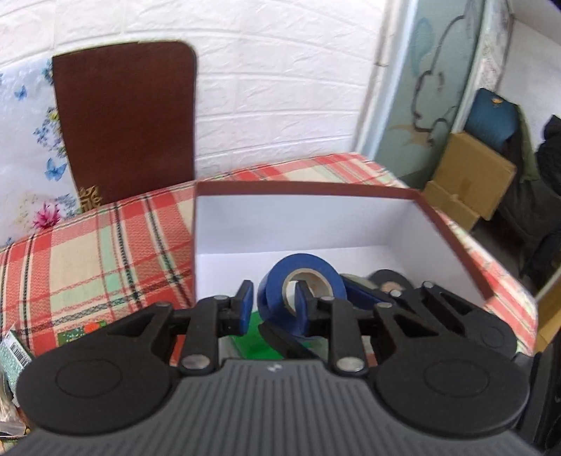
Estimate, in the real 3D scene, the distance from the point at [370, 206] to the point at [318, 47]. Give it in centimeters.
~36.0 cm
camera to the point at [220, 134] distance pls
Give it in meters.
~0.439 m
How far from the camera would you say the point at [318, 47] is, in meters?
~0.433 m
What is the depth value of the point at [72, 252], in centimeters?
~26.2 cm
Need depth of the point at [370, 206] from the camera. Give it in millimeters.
~308 mm
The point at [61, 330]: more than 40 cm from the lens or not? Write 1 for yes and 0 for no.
0
